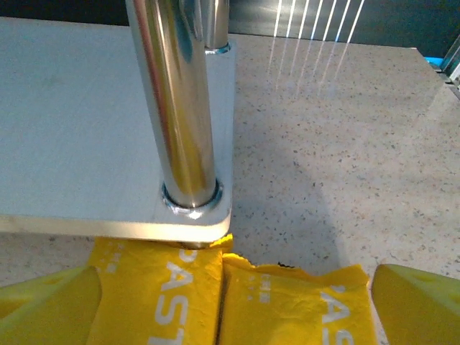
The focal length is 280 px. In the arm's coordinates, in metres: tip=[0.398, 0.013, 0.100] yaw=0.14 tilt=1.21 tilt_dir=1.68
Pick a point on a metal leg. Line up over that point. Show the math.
Metal leg: pixel (167, 28)
Going straight down, the gripper lands at: (226, 329)
Offset right in the image ≈ -0.024 m
Offset up in the image ≈ 0.052 m
Image right, in the arm's axes = (cos(yaw), sin(yaw)) = (cos(0.14), sin(0.14)) = (0.990, 0.140)
Image up, in the arm's axes = (-sin(yaw), cos(yaw)) = (-0.140, 0.990)
Move = offset right × image right + offset up × image up = -0.024 × (0.990, 0.140) + 0.052 × (-0.140, 0.990) = (-0.031, 0.048) m
Target = tip + move = (0.398, 0.013) + (-0.031, 0.048) = (0.367, 0.061) m
Length of the move = √((-0.031)² + 0.048²) = 0.057 m
Lined up before moving (within 0.02 m)? 0.057 ≥ 0.02, so no
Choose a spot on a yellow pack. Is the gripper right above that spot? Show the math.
Yellow pack: pixel (275, 305)
Going straight down, the gripper lands at: (226, 329)
Offset right in the image ≈ 0.025 m
Offset up in the image ≈ 0.011 m
Image right, in the arm's axes = (cos(yaw), sin(yaw)) = (cos(0.14), sin(0.14)) = (0.990, 0.140)
Image up, in the arm's axes = (-sin(yaw), cos(yaw)) = (-0.140, 0.990)
Move = offset right × image right + offset up × image up = 0.025 × (0.990, 0.140) + 0.011 × (-0.140, 0.990) = (0.023, 0.014) m
Target = tip + move = (0.398, 0.013) + (0.023, 0.014) = (0.421, 0.027) m
Length of the move = √(0.023² + 0.014²) = 0.027 m
Lined up (within 0.02 m)? 0.027 ≥ 0.02, so no
